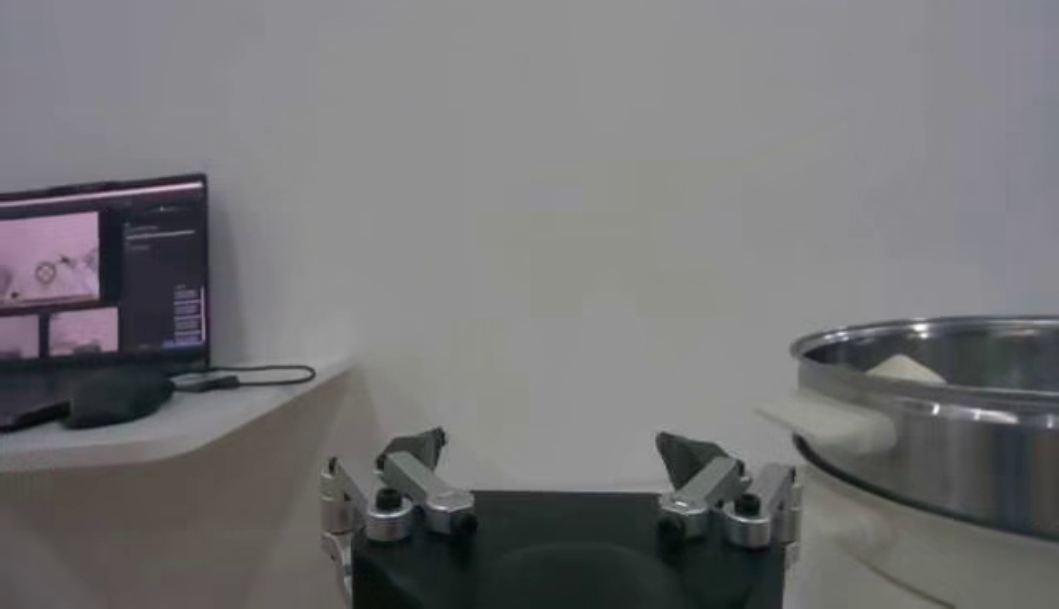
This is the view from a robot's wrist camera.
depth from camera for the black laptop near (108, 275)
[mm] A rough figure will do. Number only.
696
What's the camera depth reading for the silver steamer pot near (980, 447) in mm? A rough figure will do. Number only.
273
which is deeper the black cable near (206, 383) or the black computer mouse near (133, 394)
black cable
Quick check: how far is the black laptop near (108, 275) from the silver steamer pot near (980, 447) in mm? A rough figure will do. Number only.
890
